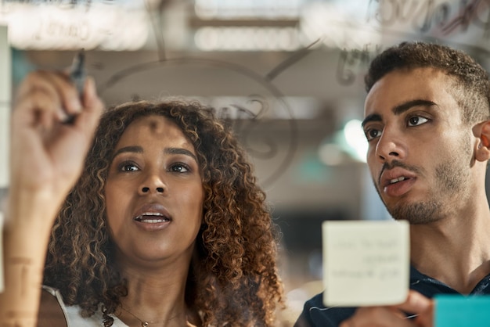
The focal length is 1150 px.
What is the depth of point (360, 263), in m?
1.02
